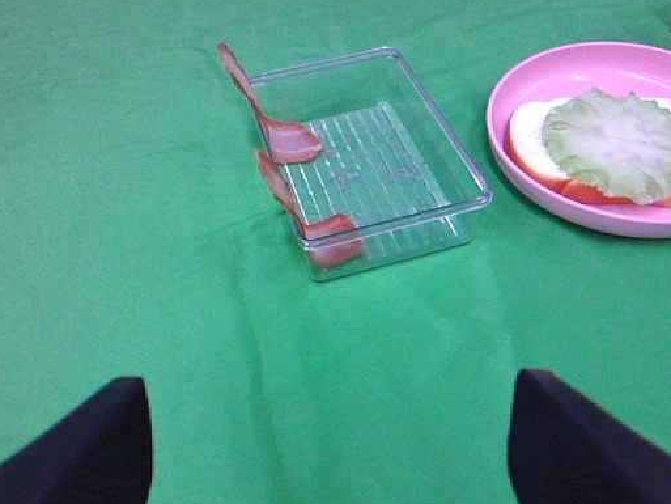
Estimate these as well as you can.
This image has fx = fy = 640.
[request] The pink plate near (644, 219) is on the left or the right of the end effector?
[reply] right
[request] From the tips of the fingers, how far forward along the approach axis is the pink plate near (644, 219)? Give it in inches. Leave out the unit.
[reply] 12.1
